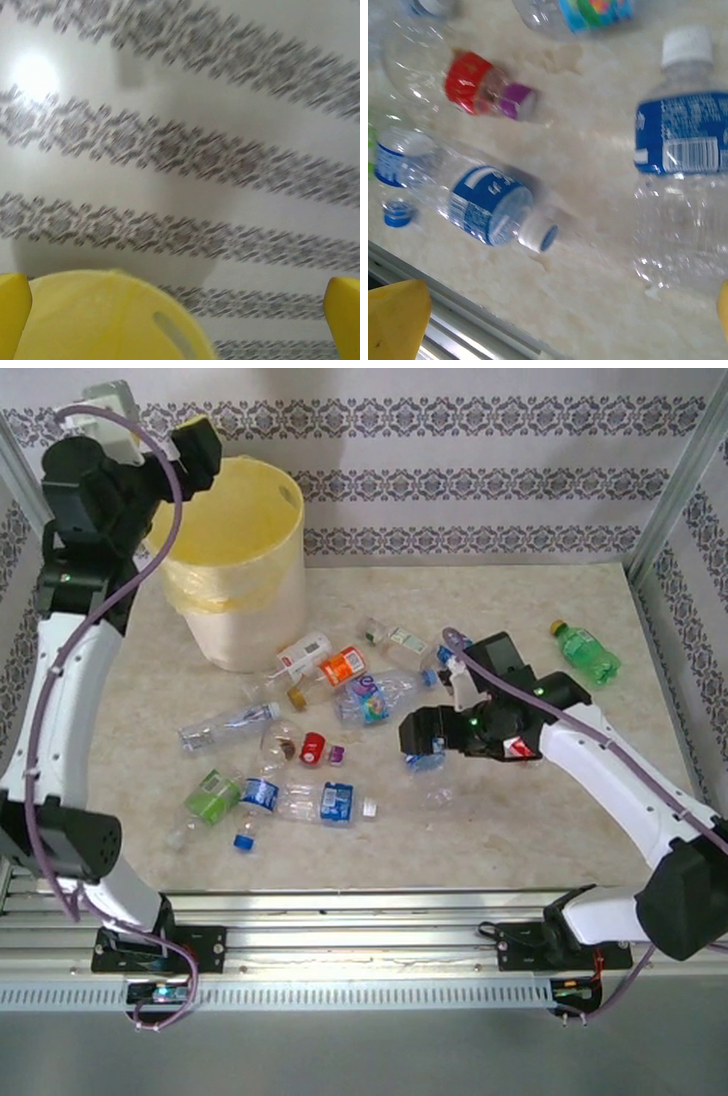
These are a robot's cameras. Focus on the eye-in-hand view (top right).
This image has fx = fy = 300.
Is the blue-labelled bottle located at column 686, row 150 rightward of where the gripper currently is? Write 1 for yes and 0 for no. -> 1
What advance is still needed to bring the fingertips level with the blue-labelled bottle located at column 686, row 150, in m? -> About 0.089 m.
